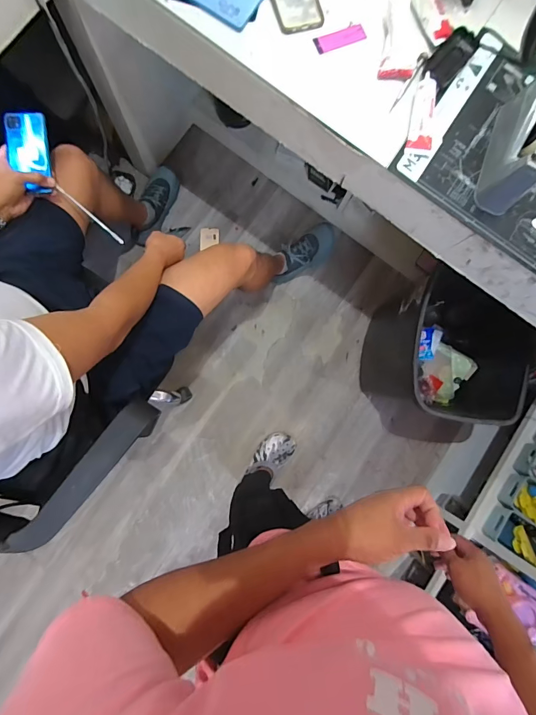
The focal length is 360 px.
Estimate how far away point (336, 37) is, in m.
0.606
